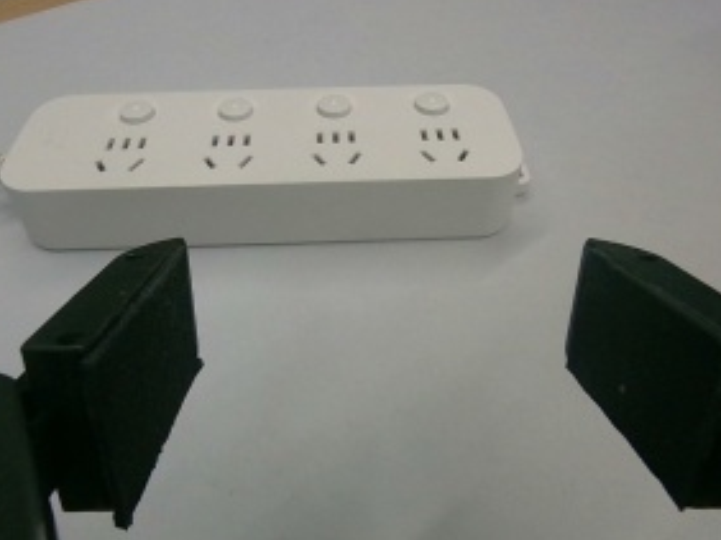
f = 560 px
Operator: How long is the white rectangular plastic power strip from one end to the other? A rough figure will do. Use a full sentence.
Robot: Measured along its longest side, the white rectangular plastic power strip is about 201 mm.
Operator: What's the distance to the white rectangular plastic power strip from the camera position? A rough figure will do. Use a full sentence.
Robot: The white rectangular plastic power strip lies at roughly 215 mm from the camera.
